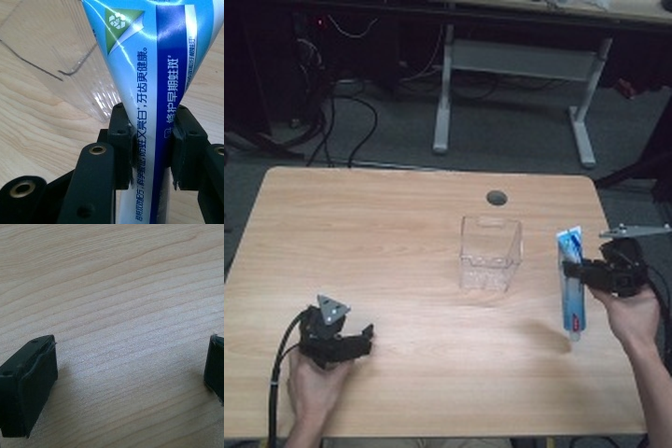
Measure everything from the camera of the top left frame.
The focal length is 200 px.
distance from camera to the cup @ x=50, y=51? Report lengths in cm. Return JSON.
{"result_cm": 26.6}
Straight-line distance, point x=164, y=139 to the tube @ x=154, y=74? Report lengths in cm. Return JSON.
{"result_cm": 2.7}
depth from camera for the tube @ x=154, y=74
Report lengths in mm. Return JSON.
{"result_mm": 73}
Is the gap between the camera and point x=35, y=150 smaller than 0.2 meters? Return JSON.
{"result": false}
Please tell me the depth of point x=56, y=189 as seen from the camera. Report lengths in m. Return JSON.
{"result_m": 0.068}
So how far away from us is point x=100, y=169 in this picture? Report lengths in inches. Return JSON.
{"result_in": 2.5}
